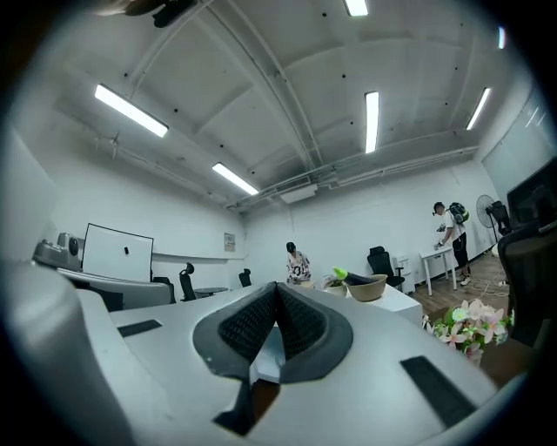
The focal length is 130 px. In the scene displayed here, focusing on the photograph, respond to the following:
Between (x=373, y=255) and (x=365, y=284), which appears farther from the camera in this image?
(x=373, y=255)

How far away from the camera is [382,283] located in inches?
10.69

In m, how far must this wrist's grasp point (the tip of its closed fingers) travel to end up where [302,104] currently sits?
2.804

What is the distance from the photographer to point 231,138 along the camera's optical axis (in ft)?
7.510

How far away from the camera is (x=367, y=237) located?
2.812m

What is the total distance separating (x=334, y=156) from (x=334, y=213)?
60.77 inches

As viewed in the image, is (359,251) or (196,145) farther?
(359,251)

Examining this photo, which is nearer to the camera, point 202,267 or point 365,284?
point 365,284

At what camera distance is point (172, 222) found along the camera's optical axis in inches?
100.09

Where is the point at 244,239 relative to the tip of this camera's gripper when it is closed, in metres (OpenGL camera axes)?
(-1.190, -0.637, -4.516)

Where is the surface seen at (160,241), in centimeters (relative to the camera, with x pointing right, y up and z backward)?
(-247.5, -44.1, -221.2)

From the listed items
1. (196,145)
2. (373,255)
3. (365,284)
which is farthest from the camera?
(373,255)

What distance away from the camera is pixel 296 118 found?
6.971 feet

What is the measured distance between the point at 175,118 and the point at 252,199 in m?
2.826

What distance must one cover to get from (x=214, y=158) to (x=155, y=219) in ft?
5.920

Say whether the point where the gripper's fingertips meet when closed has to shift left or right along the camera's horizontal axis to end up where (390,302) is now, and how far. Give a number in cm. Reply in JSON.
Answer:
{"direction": "right", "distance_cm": 27.8}

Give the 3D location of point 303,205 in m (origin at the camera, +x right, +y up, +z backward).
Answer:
(0.735, 0.461, -3.830)

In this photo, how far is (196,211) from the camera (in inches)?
124.47

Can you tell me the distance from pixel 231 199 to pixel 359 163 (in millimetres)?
3840

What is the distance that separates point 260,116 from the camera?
6.452 ft

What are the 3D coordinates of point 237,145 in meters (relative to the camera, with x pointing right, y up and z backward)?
(-0.853, 1.569, -2.451)

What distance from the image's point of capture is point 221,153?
2.465 metres

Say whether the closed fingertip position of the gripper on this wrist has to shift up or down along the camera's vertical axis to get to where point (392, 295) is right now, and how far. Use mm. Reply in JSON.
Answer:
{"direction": "down", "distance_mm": 148}

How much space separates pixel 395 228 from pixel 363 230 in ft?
2.599

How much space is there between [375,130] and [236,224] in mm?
4441

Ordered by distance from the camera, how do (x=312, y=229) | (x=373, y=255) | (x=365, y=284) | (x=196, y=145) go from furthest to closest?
(x=312, y=229) > (x=373, y=255) > (x=196, y=145) > (x=365, y=284)

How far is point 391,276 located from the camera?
2.150 metres
